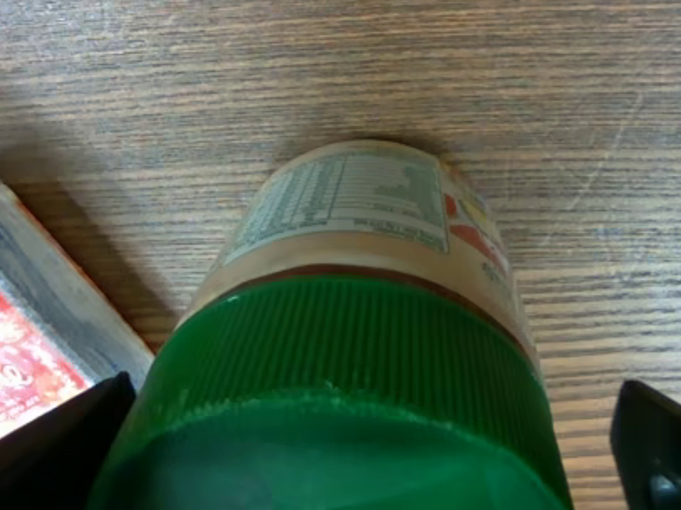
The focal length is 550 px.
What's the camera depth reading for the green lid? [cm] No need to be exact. roughly 6 cm
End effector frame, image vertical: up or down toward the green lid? up
